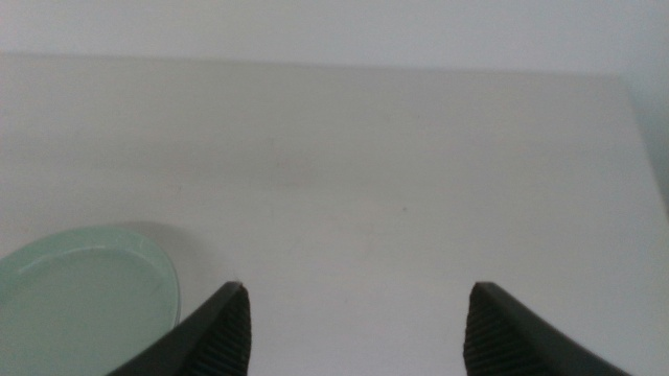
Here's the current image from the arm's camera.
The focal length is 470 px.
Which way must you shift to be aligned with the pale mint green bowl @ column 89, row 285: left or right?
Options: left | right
left
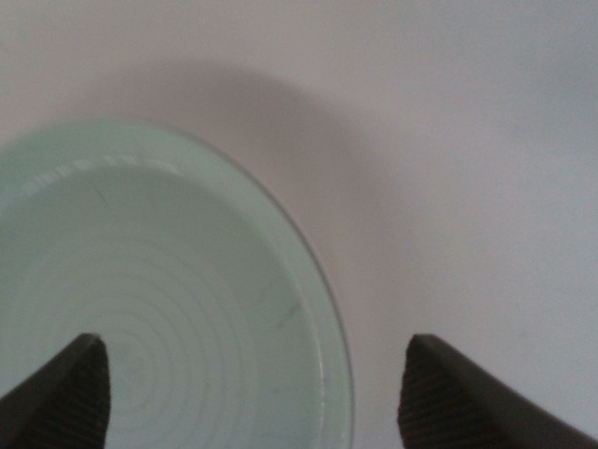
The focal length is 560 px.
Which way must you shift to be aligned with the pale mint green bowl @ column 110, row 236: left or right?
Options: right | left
left
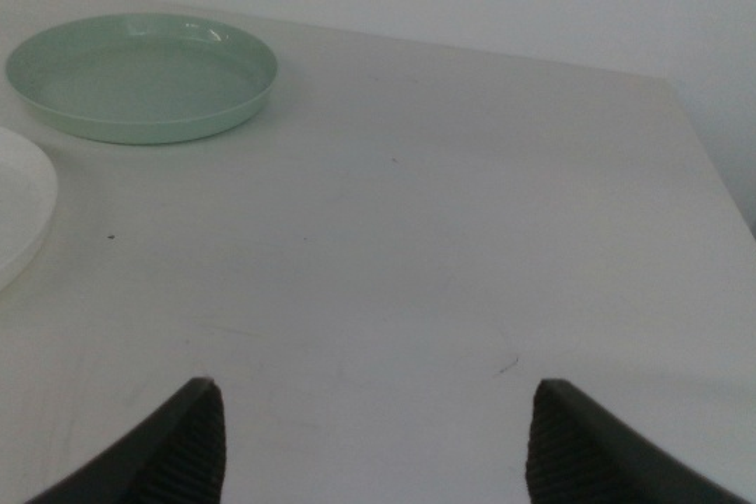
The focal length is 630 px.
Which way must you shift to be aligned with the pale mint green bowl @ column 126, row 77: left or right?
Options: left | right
left
